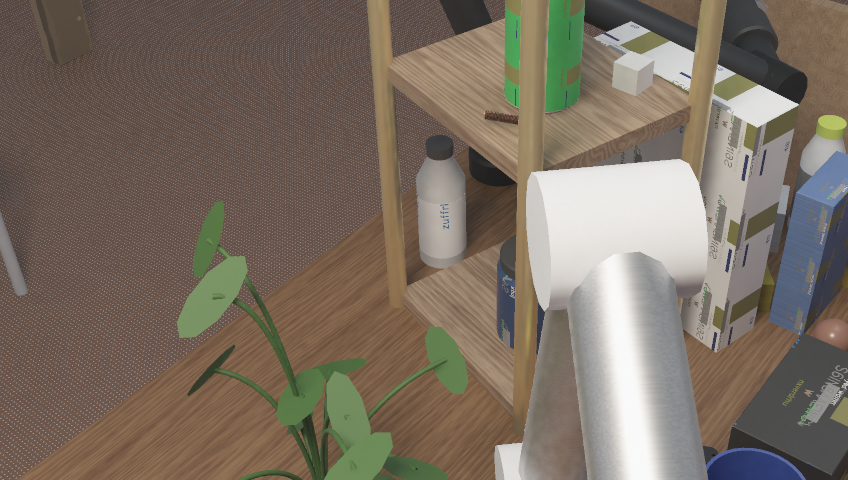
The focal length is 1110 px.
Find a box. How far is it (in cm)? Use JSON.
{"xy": [814, 248], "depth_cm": 109.3}
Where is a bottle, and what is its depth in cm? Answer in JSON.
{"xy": [441, 205], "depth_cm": 121.2}
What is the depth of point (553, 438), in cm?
66.9
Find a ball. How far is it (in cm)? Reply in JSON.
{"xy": [833, 333], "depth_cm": 111.3}
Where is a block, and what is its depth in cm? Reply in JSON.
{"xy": [633, 73], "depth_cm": 96.3}
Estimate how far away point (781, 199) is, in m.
1.254
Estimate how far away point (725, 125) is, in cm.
100.3
